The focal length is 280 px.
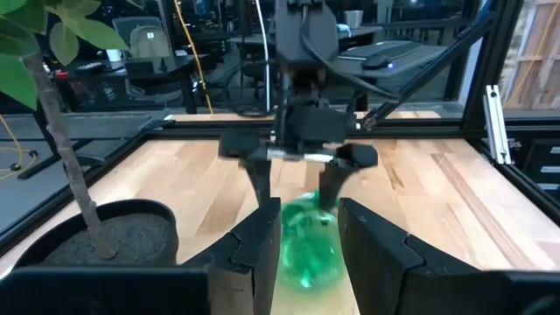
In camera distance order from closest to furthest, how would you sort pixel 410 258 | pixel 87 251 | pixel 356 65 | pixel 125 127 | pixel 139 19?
pixel 410 258, pixel 87 251, pixel 356 65, pixel 139 19, pixel 125 127

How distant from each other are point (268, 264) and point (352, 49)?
121.3 centimetres

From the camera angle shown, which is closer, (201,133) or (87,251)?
(87,251)

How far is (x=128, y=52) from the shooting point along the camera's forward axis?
2756 millimetres

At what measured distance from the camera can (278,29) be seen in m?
0.26

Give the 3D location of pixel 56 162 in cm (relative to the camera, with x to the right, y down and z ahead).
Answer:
(-205.9, 1.7, 254.9)

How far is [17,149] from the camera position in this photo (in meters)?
2.78

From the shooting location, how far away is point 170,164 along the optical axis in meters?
0.57

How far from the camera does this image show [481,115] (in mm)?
565

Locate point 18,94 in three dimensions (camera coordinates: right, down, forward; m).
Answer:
(-0.147, -0.036, 0.156)

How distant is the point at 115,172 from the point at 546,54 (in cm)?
378.5

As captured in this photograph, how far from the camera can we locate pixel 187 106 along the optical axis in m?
2.35

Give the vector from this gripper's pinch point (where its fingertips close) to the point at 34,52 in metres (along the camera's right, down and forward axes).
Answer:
(-0.126, -0.070, 0.022)

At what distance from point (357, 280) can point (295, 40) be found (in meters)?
0.23

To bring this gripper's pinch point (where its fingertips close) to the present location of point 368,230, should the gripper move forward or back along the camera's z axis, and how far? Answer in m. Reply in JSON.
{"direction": "back", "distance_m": 0.032}

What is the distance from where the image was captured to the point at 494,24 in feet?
1.61

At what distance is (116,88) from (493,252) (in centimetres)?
387.8

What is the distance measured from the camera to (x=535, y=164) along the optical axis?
0.59 meters

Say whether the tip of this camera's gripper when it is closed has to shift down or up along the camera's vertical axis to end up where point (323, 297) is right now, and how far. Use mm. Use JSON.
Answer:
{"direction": "down", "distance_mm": 125}

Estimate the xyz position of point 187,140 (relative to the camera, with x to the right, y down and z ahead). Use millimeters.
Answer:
(-225, -47, 672)

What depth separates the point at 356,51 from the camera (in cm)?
109.9

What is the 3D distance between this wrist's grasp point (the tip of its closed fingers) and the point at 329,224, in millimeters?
208

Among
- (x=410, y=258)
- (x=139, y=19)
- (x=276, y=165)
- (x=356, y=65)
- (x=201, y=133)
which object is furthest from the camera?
(x=139, y=19)

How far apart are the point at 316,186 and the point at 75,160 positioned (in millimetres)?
342

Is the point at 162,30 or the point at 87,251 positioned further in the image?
the point at 162,30

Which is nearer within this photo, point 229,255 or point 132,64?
point 229,255

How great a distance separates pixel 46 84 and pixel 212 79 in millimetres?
3357
